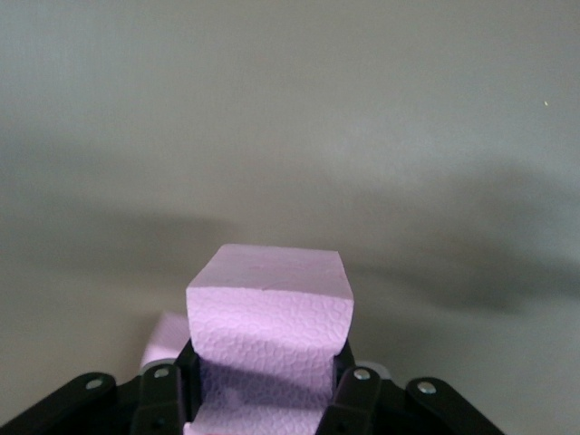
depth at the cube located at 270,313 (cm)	12
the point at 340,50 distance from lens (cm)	30
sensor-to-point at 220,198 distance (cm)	31
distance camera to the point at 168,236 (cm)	31
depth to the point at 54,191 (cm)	29
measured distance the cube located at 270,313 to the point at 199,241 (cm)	20
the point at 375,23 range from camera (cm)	30
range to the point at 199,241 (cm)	31
